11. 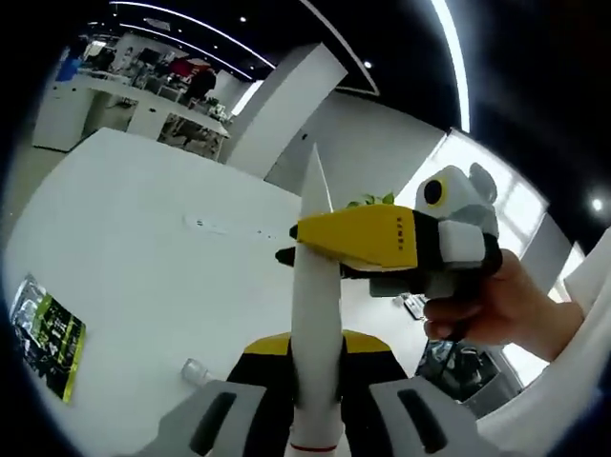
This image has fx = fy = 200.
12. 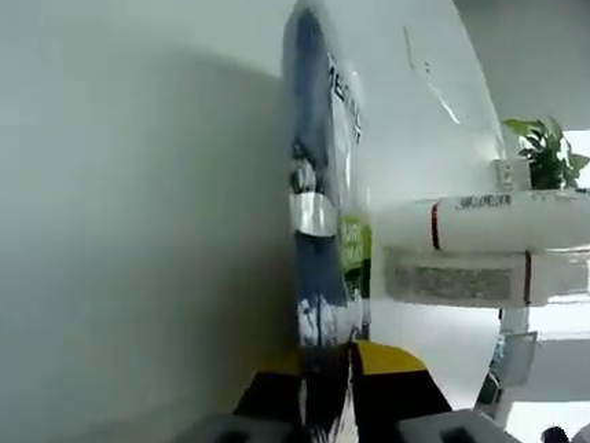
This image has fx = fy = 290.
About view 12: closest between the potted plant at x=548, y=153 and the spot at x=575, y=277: The spot at x=575, y=277.
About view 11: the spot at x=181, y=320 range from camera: 9.0 inches.
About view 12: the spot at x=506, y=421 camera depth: 65.6 inches.
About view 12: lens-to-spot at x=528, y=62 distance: 62.9 inches.
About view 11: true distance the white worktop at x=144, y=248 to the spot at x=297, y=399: 14.0 inches.
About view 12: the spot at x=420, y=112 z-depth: 9.2 inches.
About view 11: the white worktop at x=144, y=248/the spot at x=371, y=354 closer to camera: The spot at x=371, y=354.
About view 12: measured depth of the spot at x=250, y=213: 3.9 inches.
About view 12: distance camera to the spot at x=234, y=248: 3.7 inches.
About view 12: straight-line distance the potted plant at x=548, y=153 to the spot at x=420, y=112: 33.7 inches.
